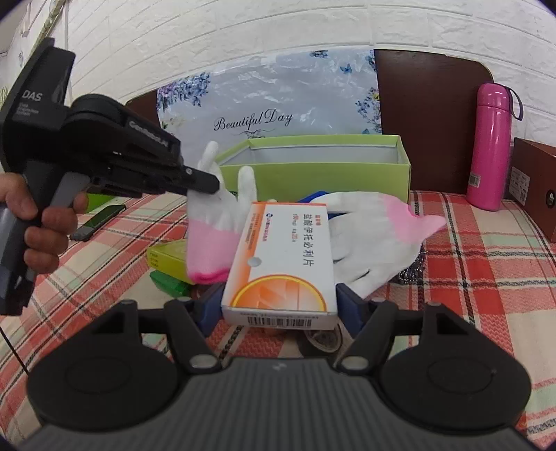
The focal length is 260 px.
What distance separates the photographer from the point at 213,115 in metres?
0.487

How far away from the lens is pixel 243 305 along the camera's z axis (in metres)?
0.117

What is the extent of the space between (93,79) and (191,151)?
526 millimetres

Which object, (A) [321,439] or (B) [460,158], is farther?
(B) [460,158]

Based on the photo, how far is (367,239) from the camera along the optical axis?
8.34 inches

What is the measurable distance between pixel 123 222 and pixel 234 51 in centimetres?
40.7

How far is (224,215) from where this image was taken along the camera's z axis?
0.722 ft

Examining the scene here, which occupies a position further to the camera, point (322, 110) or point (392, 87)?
point (322, 110)

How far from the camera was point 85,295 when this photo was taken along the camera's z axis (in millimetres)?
263

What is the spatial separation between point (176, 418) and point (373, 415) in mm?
38

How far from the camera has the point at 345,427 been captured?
3.6cm

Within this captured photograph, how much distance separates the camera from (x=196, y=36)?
16.91 inches

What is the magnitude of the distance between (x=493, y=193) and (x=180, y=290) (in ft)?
1.435

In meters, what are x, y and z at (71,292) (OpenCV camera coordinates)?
(-0.295, 0.094, 0.268)

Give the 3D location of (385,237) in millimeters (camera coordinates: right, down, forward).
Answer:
(93, 10, 212)

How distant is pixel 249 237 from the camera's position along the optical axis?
0.157 meters

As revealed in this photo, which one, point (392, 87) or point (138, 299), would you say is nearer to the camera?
point (138, 299)

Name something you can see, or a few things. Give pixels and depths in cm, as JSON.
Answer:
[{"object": "phone", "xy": [99, 222], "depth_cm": 44.4}, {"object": "pink bottle", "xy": [490, 146], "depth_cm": 27.1}, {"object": "yellow box", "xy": [166, 256], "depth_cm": 21.4}]
